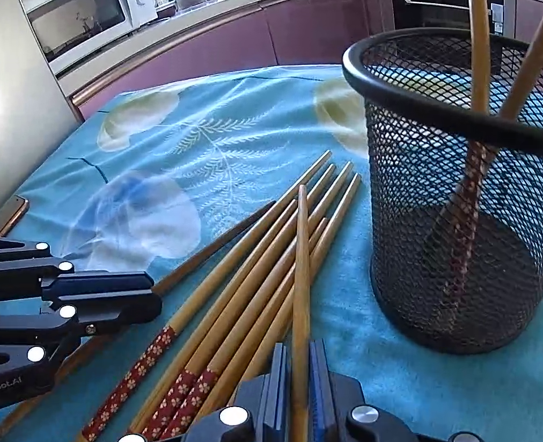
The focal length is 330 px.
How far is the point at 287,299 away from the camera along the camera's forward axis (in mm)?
139

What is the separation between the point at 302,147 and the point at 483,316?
0.168 m

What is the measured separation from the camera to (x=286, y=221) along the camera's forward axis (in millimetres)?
175

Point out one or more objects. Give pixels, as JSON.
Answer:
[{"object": "mesh cup", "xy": [492, 201]}]

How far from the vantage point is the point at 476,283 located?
8.2 centimetres

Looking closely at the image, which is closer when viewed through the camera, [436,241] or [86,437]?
[436,241]

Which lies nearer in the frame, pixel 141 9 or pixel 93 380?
pixel 93 380

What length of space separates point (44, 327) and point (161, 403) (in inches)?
2.28

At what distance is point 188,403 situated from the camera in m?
0.112

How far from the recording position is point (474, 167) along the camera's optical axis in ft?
0.199

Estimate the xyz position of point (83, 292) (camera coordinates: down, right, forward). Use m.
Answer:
(0.031, -0.093, 0.141)

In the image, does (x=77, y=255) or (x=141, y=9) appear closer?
(x=77, y=255)

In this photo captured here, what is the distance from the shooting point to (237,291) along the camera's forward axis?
0.146 metres

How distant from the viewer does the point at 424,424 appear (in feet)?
0.292

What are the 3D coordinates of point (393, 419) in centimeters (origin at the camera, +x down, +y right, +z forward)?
(4.8, 3.0, 6.6)

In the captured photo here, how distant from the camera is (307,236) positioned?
0.156 metres

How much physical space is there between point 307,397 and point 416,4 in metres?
2.379

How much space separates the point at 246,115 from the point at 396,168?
0.222 metres
